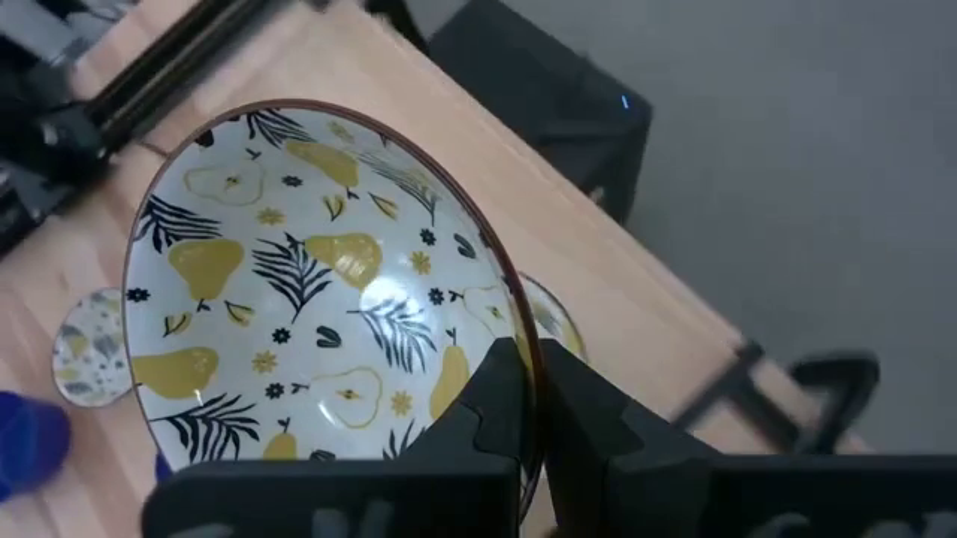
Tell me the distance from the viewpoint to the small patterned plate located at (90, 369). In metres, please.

0.501 m, roughly.

